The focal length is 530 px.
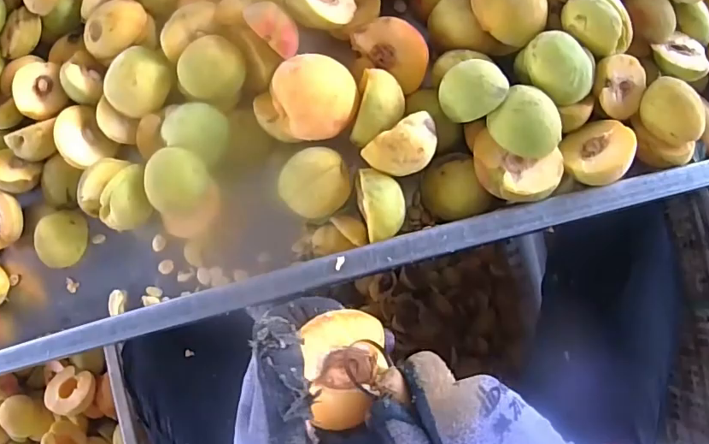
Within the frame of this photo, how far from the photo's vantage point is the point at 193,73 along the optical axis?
425mm

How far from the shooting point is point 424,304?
65.9 cm

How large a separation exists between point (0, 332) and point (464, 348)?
21.57 inches

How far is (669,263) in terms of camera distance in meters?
0.464

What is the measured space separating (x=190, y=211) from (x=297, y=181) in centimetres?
9.5

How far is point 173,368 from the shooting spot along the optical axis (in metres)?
0.456

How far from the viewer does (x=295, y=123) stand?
0.397 m

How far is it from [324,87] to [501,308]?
0.406 meters

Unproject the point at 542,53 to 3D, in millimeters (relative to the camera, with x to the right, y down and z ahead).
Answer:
(153, -139, 391)

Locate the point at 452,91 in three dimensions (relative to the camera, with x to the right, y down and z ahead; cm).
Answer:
(7.8, -10.3, 39.9)

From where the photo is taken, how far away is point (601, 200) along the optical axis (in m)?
0.392

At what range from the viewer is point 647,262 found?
453 millimetres

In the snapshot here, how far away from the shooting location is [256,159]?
1.546ft

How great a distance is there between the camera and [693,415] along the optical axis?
26.54 inches

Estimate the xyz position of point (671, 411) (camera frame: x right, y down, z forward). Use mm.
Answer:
(561, 290, 740)
